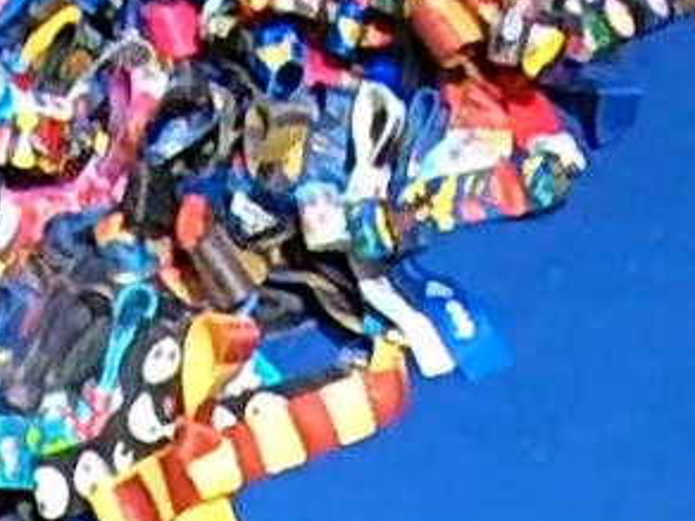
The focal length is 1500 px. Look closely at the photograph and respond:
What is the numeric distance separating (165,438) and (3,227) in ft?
0.373

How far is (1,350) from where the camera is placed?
48.3 cm

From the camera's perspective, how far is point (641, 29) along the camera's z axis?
2.207 ft

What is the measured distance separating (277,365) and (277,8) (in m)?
0.156

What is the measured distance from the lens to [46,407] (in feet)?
1.541

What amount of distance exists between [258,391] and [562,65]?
0.731ft

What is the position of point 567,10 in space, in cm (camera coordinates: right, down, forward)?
(9.0, -10.4, 65.2)

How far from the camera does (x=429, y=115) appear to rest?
573 mm

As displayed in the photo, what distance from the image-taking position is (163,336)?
0.475 metres

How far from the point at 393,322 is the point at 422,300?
0.051ft

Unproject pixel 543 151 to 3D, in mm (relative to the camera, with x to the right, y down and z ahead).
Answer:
(74, -42, 595)

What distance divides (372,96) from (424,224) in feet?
0.174

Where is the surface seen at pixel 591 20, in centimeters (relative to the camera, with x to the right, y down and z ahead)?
(10.0, -10.0, 65.1)

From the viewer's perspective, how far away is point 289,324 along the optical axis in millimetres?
532

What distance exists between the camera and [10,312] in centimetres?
48.3

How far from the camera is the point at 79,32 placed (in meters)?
0.580

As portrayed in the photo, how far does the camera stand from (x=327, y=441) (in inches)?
19.55
